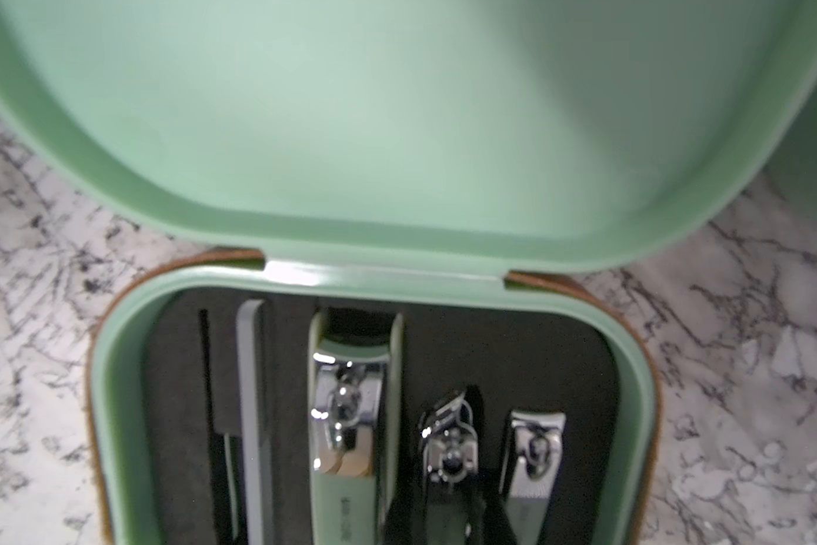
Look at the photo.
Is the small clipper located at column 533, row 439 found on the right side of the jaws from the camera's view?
Yes

